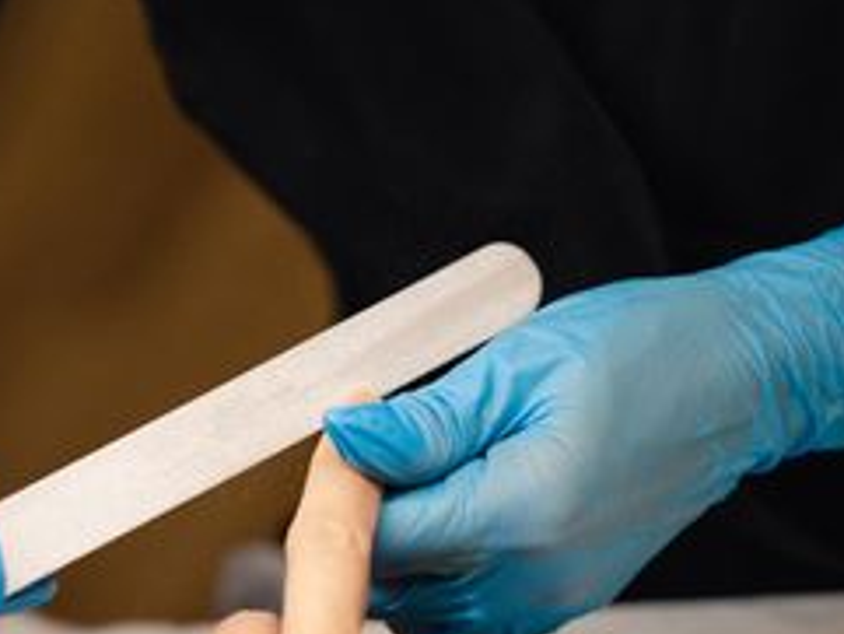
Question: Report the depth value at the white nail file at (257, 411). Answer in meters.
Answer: 0.653 m

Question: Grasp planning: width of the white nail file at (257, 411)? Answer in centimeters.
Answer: 2.0 cm

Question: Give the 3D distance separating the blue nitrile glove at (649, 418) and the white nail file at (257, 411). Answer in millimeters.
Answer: 101 mm

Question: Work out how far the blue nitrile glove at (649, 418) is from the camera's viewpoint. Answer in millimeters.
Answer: 683 mm

